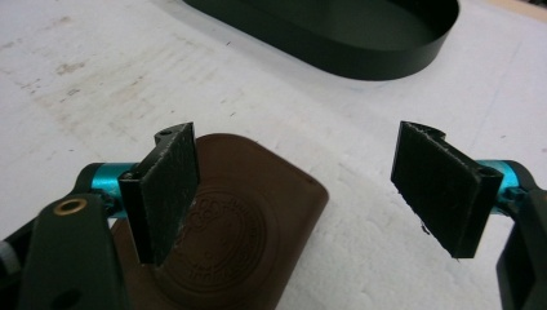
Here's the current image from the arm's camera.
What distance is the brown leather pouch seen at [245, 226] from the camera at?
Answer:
13.5 cm
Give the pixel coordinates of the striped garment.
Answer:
can't see any striped garment
